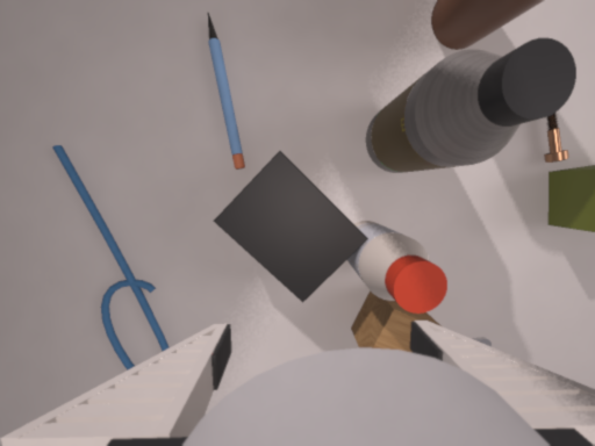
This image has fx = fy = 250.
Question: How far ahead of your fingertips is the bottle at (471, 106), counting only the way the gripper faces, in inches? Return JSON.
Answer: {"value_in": 1.3}

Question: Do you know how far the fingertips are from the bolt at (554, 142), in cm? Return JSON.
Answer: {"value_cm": 27.5}

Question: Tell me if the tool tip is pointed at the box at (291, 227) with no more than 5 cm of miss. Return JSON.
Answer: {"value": true}

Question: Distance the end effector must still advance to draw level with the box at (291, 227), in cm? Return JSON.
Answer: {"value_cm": 8.6}

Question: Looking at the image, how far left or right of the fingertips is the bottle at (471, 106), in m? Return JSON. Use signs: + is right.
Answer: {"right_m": 0.072}

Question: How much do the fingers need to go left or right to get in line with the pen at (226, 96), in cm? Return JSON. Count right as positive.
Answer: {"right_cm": -6.6}

